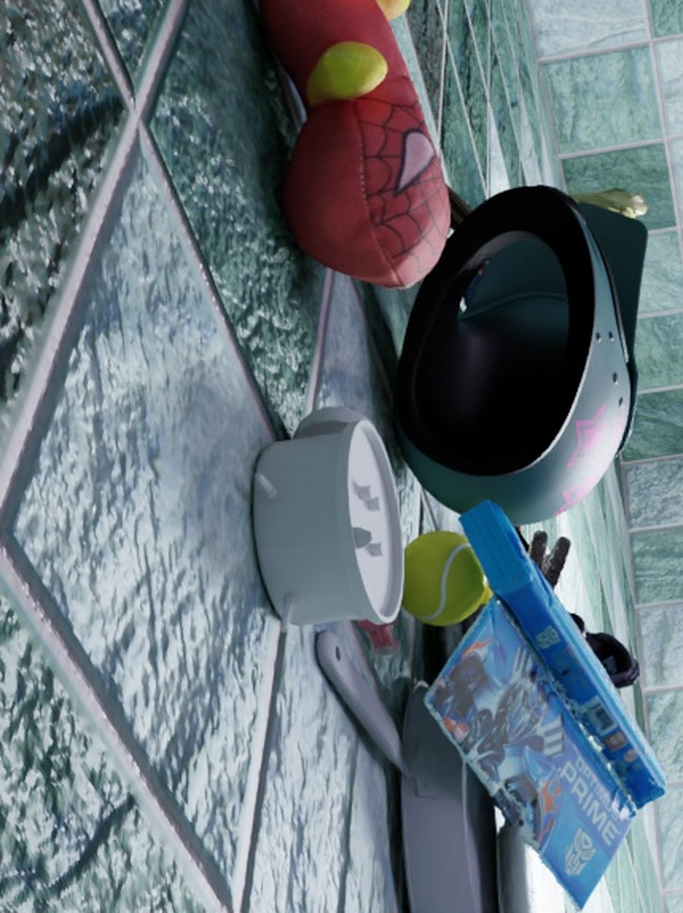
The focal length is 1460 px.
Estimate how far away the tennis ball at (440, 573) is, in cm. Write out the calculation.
Edge pixels: (446, 530), (446, 626)
Actual size across the line of sight ≈ 6.7 cm
Apparent size = 626 - 530 = 96 px
Distance from the camera = focal length · actual size / apparent size = 1460 · 6.7 / 96 = 101.9 cm
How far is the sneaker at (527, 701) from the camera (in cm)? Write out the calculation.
Edge pixels: (456, 649), (630, 818)
Actual size across the line of sight ≈ 19.4 cm
Apparent size = √((630 - 456)² + (818 - 649)²) = 243 px
Distance from the camera = focal length · actual size / apparent size = 1460 · 19.4 / 243 = 116.6 cm
